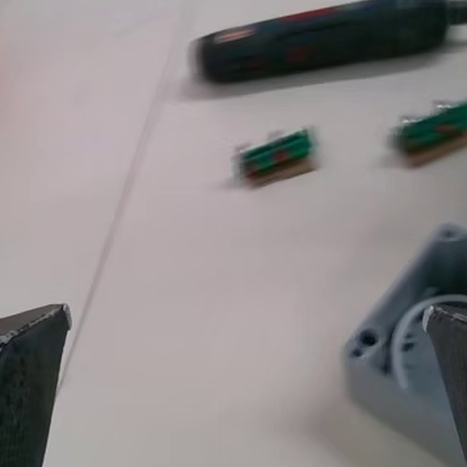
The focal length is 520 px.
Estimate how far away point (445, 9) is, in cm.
30.2
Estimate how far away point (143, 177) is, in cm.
35.1
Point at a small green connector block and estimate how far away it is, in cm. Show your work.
Pixel: (284, 158)
Endpoints: (239, 171), (314, 148)
Apparent span = sqrt((314 - 239)^2 + (171 - 148)^2) = 78 px
Actual span: about 4.6 cm
Distance = focal length * actual span / apparent span = 520 * 4.6 / 78 = 30.7 cm
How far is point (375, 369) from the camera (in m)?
0.192
